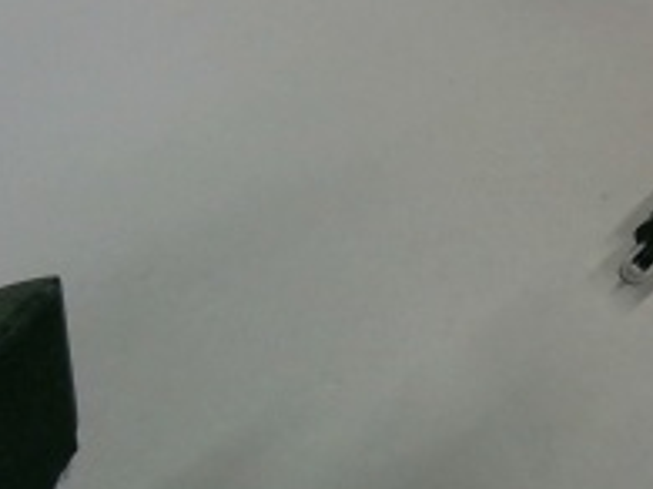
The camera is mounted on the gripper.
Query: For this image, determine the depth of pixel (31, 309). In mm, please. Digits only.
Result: 82
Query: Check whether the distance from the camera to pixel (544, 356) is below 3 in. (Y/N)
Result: N
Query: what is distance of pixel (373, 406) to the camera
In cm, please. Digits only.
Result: 13.3
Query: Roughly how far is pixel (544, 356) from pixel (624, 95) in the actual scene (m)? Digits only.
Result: 0.084
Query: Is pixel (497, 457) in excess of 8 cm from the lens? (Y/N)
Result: Y
